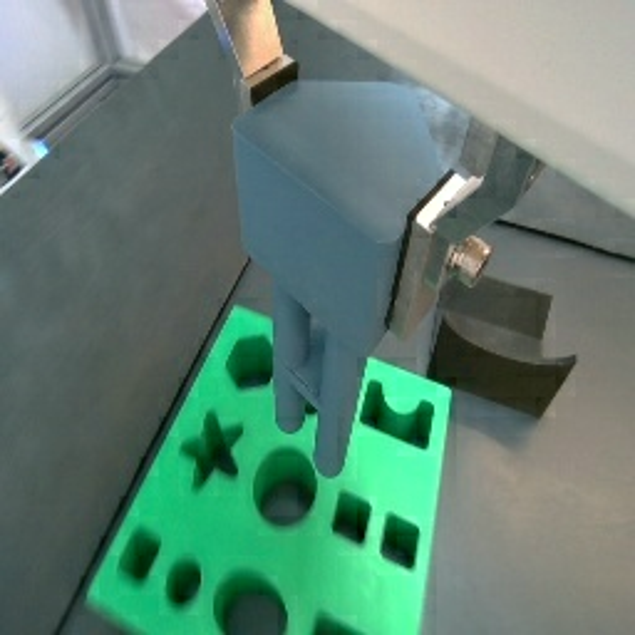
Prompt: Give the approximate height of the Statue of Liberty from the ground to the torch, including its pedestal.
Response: The Statue of Liberty is about 93 metres tall from the ground to the torch, including its pedestal.

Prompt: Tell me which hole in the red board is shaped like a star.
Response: The board is green, not red, and its star-shaped hole is on the left side.

Prompt: Tell me the distance from the camera to the spot at pixel 383,430.
Response: 383 millimetres

Prompt: does the camera sit more than 170 millimetres from the spot at pixel 132,566
(Y/N)
Response: Y

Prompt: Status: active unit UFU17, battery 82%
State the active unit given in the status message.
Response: The active unit is UFU17.

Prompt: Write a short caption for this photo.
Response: A gripper holds a blue-grey block with two prongs above a green board full of shaped holes.

Prompt: Measure how far the green block at pixel 169,507 and the spot at pixel 132,566 are from each other.
Response: 45 millimetres

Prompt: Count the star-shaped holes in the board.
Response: Just one

Prompt: Is the camera closer to the spot at pixel 316,38 than to the green block at pixel 169,507? (Y/N)
Response: N

